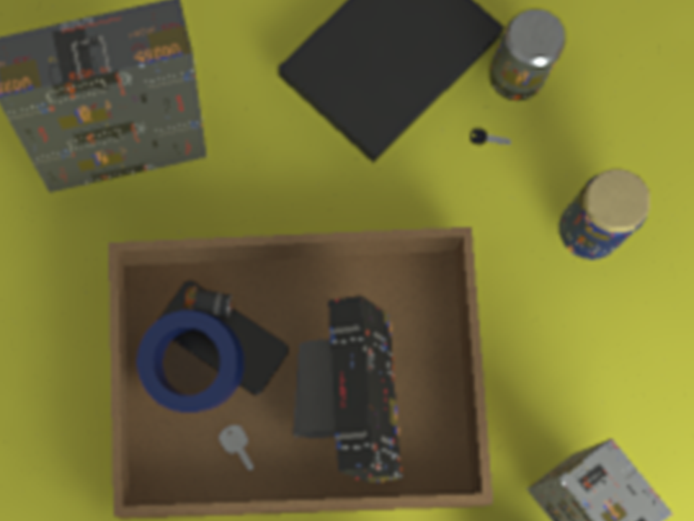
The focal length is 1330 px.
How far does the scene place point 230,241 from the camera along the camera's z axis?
1466 millimetres

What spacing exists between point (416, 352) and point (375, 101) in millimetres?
292

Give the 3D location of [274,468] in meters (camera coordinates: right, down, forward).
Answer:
(-0.082, 0.232, 1.482)

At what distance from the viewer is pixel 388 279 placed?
1.540 m

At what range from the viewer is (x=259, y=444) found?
1487 mm

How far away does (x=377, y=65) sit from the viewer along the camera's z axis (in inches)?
61.78

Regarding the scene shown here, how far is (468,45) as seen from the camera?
158.1 centimetres

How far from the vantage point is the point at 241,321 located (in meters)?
1.510

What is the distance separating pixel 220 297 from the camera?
1.488 m

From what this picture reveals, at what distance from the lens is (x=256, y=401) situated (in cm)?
149.9

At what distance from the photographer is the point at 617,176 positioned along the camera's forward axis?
1449 mm

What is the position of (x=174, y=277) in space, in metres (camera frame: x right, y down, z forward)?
(-0.200, 0.019, 1.526)

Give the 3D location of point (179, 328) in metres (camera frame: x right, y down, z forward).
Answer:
(-0.186, 0.076, 1.460)
